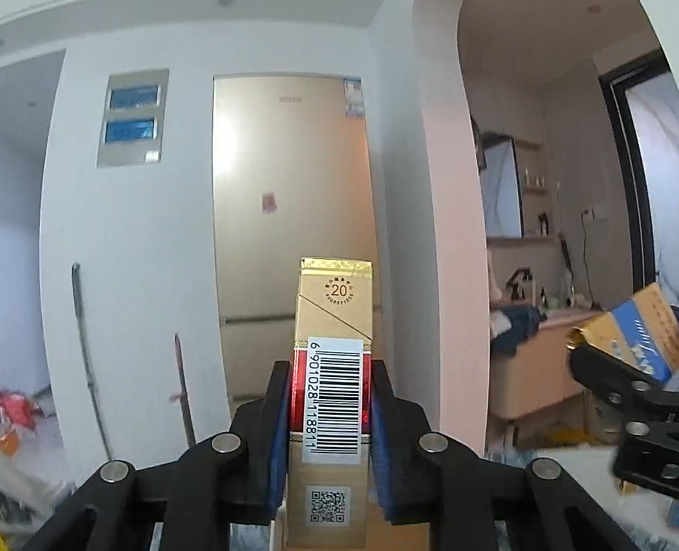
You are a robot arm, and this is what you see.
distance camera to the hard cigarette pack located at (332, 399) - 95 mm
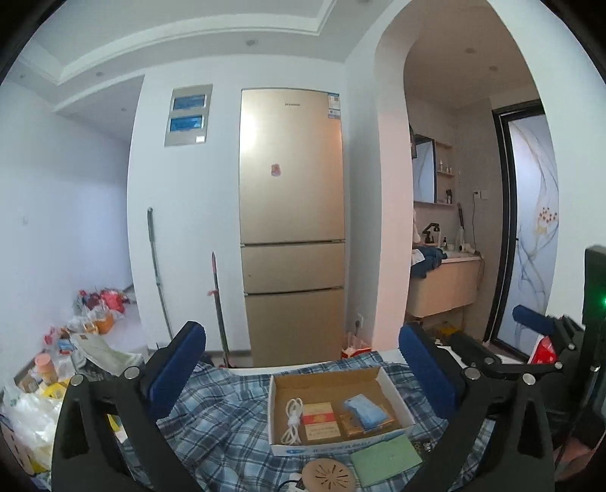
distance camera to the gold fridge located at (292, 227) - 1110 mm
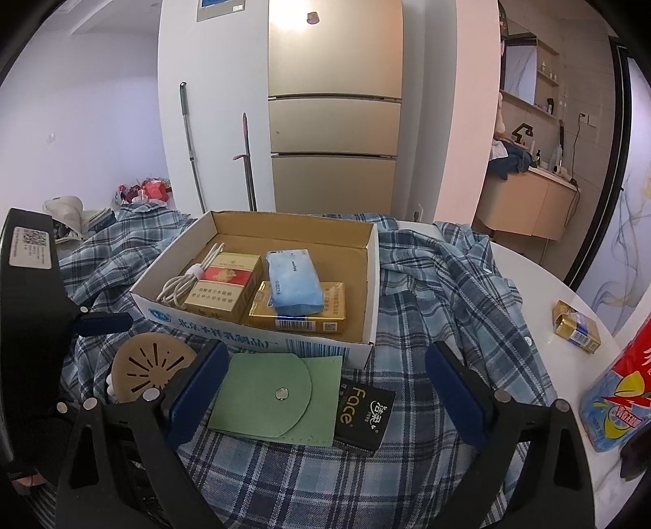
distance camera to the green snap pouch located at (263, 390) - 159 mm
